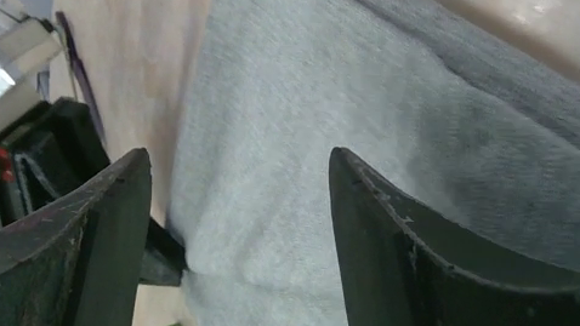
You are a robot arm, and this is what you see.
> gap between jaw tips and the grey cloth pouch (inches)? Leave out the unit.
2.2
